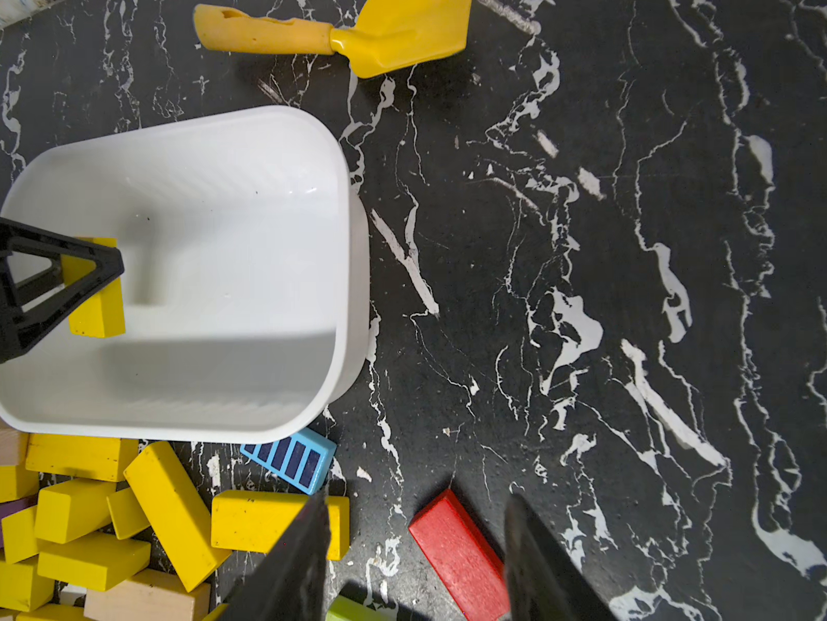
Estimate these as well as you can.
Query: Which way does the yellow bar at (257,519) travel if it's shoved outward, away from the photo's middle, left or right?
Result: left
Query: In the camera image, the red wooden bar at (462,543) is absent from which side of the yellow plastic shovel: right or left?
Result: left
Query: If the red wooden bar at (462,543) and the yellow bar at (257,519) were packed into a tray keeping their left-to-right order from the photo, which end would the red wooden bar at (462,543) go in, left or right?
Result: right
